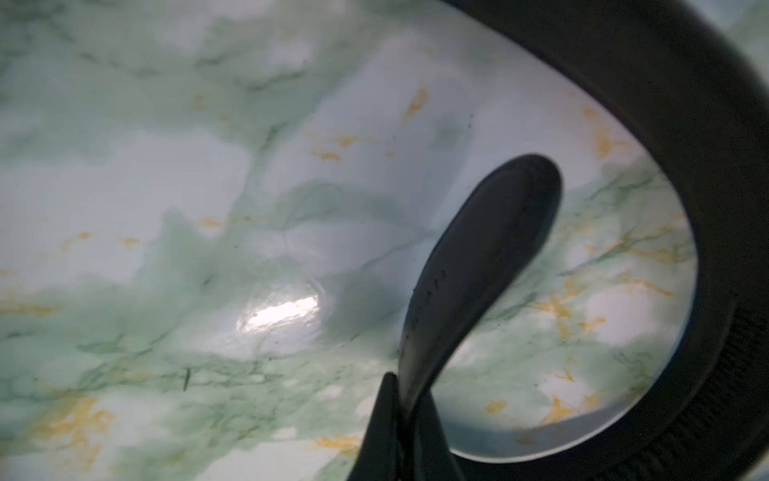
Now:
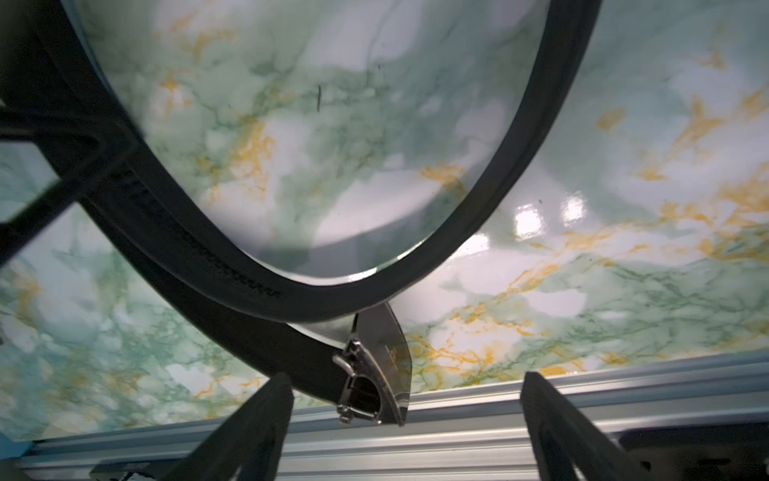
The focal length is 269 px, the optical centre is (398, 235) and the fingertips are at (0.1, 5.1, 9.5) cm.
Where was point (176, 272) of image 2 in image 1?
out of view
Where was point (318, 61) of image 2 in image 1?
[187, 348]
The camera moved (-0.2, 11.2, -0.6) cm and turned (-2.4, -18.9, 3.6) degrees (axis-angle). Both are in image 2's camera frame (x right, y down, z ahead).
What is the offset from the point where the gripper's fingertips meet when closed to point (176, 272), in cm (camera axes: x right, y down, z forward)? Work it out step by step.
Same point in image 1: out of view, so can't triangulate
Depth ≈ 13.5 cm
Right of the camera ≈ -11.2 cm
Down from the camera ≈ 1.7 cm
From the fingertips = (right, down, depth) - fingertips = (-11.2, 1.7, 13.5) - (0.1, 5.1, 9.5) = (-11.3, -3.4, 4.0) cm
Between the fingers? no
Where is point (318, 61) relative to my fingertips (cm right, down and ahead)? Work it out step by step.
Same point in image 1: (187, 348)
Lens distortion: small
Without the rotation = (187, 348) rotated by (2.4, 18.9, -3.6) degrees = (312, 326)
Parallax in y = 326 - 61 = 265 px
Pixels from centre = 326 - 235 = 91 px
Depth = (focal length · move down - pixels from centre · move ahead) / parallax = (269 · 11.2 - 91 · (-0.6)) / 265 = (3012.8 - (-54.6)) / 265 = 3067.4 / 265 = 11.6 cm
Right of the camera ≈ -3.5 cm
Down from the camera ≈ -7.1 cm
From the fingertips = (right, down, depth) - fingertips = (-3.5, -7.1, 11.6) - (0.1, 5.1, 9.5) = (-3.6, -12.2, 2.1) cm
Between the fingers? no
